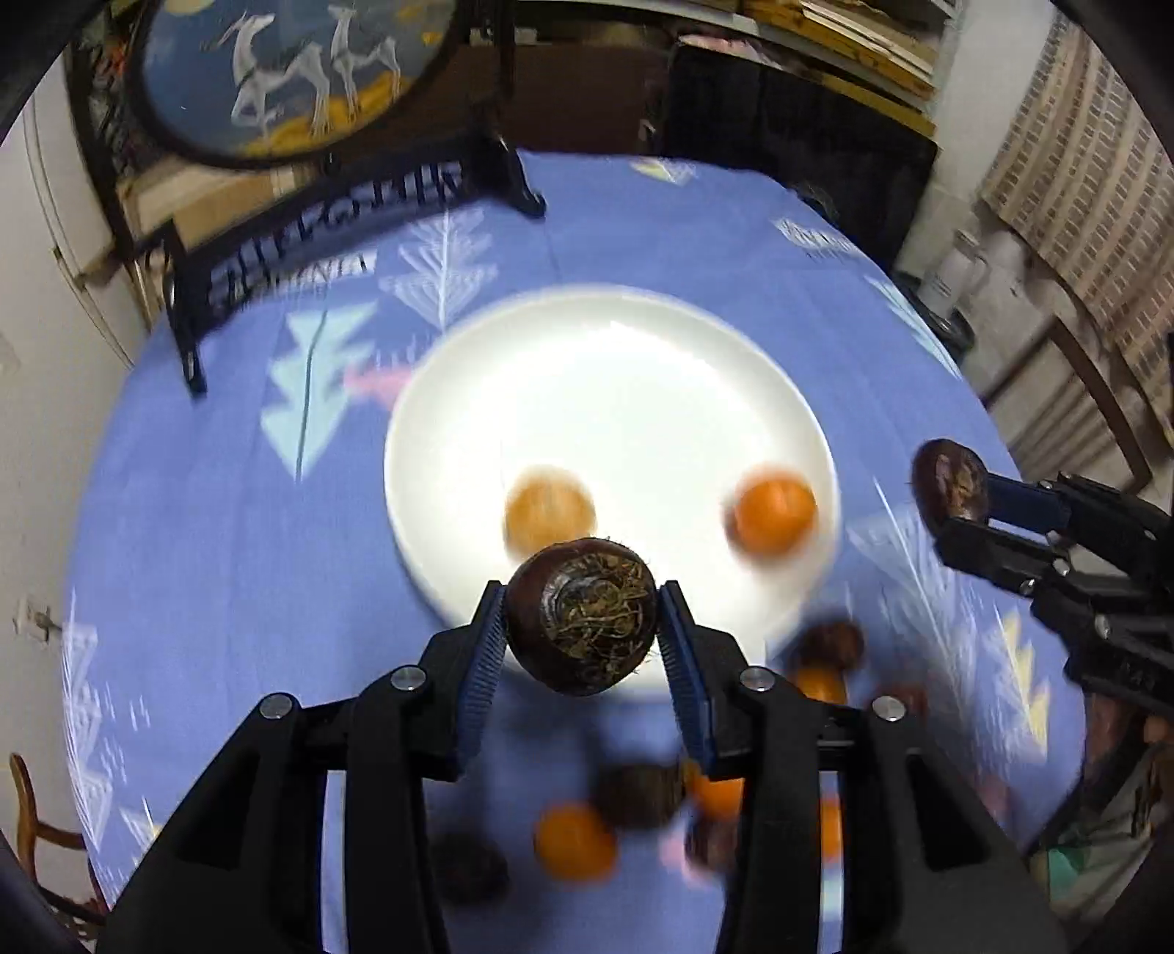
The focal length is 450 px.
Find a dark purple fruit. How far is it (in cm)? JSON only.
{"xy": [580, 604], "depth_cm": 10.4}
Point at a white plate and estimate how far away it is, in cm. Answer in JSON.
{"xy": [625, 389], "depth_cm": 29.0}
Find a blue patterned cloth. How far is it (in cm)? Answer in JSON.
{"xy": [238, 568], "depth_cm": 20.9}
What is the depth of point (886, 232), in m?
1.187
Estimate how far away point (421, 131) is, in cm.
32.6
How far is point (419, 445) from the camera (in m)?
0.234
